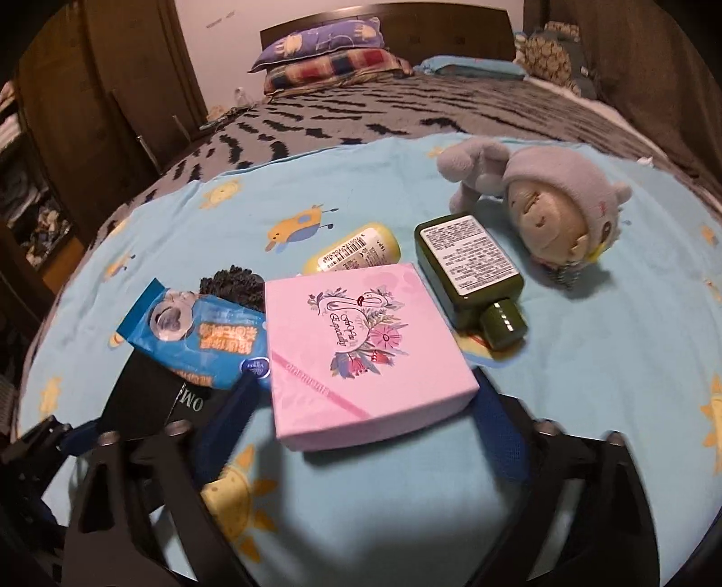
Operator: I'd like the distance from the camera to the pink box. No need to be exact. Say it as you would aloud. Don't guess: give "NOT_FOUND" if it isn't shown.
Robot: one hundred five millimetres
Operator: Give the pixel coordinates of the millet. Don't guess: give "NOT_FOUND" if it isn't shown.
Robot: NOT_FOUND
